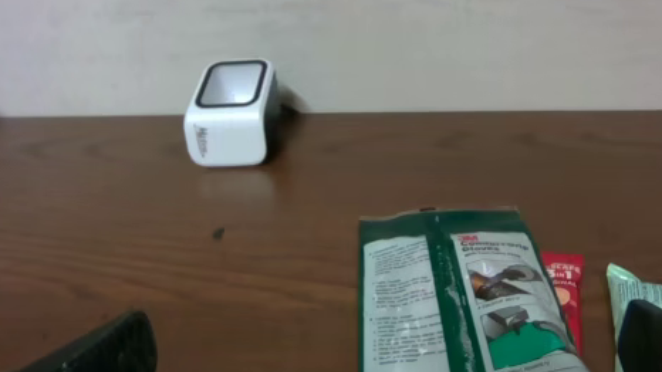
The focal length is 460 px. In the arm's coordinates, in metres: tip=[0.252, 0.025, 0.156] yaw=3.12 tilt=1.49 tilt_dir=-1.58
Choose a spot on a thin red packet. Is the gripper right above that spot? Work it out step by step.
Thin red packet: at (561, 264)
Where the gripper would land: below the picture
Error right in the picture ≈ 0.122 m
Error up in the picture ≈ 0.202 m
Picture right, in the arm's axes = (cos(yaw), sin(yaw)) = (cos(3.12), sin(3.12)) = (-1.000, 0.022)
Picture up, in the arm's axes = (-sin(yaw), cos(yaw)) = (-0.022, -1.000)
Move = error right × picture right + error up × picture up = 0.122 × (-1.000, 0.022) + 0.202 × (-0.022, -1.000) = (-0.126, -0.199) m
Target = tip + move = (0.252, 0.025) + (-0.126, -0.199) = (0.126, -0.174) m
Length of the move = √((-0.126)² + (-0.199)²) = 0.236 m
Lined up (within 0.02 m)? 0.236 ≥ 0.02, so no
